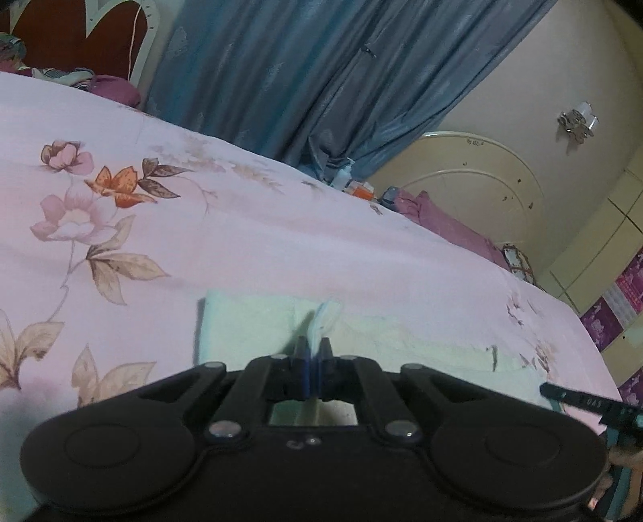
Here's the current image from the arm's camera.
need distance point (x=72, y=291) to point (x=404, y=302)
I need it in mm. 250
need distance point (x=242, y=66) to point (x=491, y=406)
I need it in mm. 1344
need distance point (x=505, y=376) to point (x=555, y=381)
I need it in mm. 223
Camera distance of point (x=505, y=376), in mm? 241
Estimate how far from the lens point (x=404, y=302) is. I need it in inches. 10.2
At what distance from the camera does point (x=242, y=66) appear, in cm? 100.4
